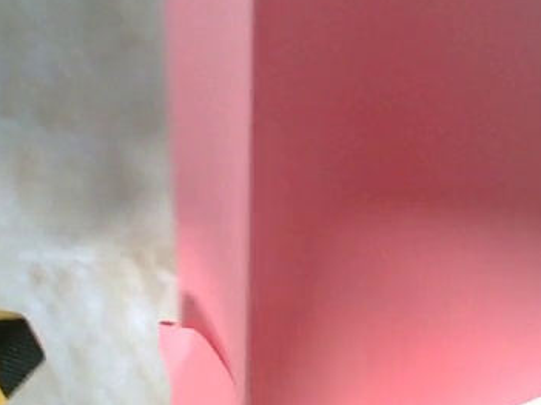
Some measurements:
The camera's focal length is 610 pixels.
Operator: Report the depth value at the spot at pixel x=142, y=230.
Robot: around 8.5 inches
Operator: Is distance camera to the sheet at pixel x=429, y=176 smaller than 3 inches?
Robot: no
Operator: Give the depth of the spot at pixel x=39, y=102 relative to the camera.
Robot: around 9.9 inches
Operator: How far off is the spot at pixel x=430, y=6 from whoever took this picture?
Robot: around 4.6 inches
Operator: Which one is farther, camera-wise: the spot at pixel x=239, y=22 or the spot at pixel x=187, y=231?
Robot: the spot at pixel x=187, y=231
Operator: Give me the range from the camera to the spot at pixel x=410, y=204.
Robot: around 4.8 inches
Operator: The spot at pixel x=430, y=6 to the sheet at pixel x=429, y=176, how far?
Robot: around 1.2 inches
